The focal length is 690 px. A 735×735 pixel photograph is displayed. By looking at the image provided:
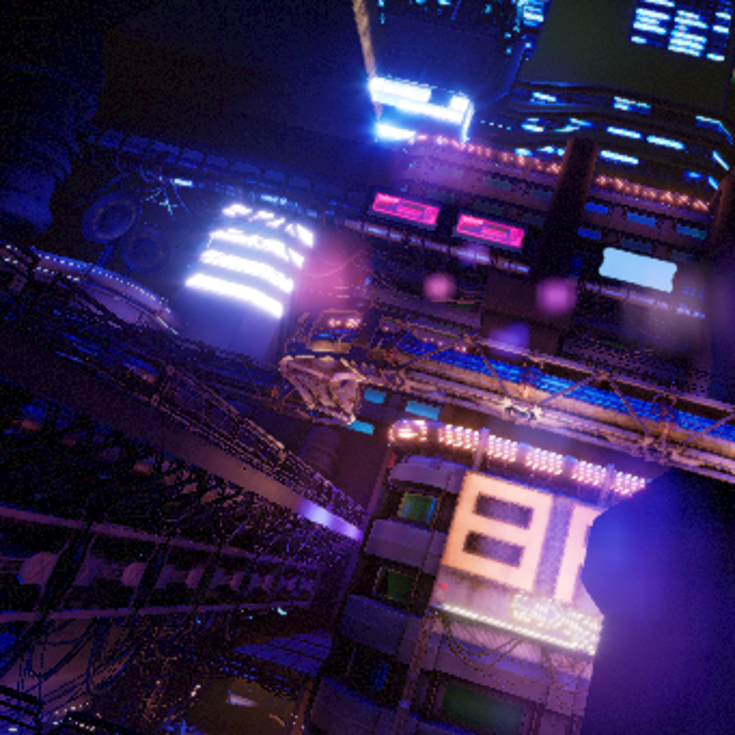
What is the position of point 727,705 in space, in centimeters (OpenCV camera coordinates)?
(215, 200, 402)

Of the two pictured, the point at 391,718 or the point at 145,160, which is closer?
the point at 391,718

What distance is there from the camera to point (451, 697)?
1025 inches

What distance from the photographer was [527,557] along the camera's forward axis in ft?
80.8

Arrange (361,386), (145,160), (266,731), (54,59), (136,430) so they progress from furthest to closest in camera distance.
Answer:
1. (266,731)
2. (145,160)
3. (54,59)
4. (361,386)
5. (136,430)

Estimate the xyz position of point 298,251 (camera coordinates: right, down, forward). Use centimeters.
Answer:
(-603, -1120, 6607)

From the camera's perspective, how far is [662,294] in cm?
5470

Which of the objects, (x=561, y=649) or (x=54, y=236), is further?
(x=54, y=236)

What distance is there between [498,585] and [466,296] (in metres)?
37.9

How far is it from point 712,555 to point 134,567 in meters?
21.4

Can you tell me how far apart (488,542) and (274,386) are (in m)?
17.9

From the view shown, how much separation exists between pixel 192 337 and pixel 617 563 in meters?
59.5

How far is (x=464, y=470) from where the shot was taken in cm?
2759

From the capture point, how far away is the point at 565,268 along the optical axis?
55.3 m

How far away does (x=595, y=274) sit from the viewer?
5595 cm

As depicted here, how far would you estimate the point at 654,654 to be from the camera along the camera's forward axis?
531 cm

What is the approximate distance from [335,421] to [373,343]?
575 inches

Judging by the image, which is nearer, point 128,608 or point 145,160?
point 128,608

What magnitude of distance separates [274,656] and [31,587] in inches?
611

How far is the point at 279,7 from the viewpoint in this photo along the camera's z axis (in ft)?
244

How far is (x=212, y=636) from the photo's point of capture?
172 ft

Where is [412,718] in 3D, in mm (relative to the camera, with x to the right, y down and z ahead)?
(1818, 11904, 25277)

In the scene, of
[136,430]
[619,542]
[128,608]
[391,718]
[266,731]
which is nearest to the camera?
[619,542]
